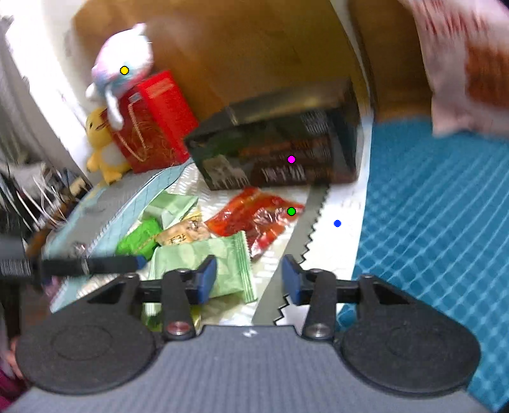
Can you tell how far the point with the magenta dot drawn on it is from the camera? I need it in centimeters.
23.5 centimetres

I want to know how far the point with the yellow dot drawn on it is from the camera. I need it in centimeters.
36.0 centimetres

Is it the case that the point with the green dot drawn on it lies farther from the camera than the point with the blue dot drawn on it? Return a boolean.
true

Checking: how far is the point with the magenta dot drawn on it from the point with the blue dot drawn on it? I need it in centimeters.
8.1 centimetres

